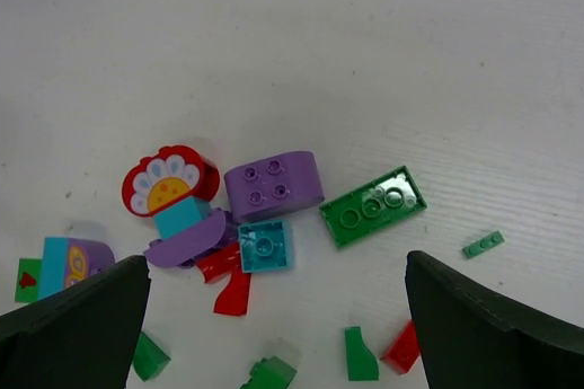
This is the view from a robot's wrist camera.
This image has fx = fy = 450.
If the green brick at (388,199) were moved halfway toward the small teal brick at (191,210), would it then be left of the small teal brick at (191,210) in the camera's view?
No

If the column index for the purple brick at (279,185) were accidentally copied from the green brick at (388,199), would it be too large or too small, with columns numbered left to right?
Too large

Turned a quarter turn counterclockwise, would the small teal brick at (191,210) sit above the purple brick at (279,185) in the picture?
No

